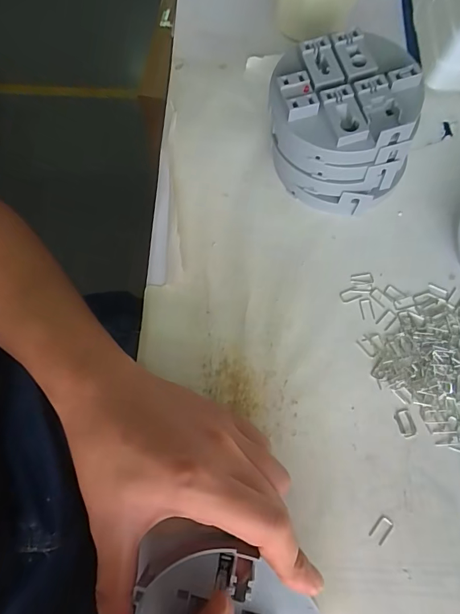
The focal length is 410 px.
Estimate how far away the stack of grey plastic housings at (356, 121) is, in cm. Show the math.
Edges: (353, 30), (353, 214)
Real size ~ 13.8 cm
Apparent size = 214 - 30 = 184 px
Distance = focal length * real size / apparent size = 410 * 13.8 / 184 = 30.8 cm
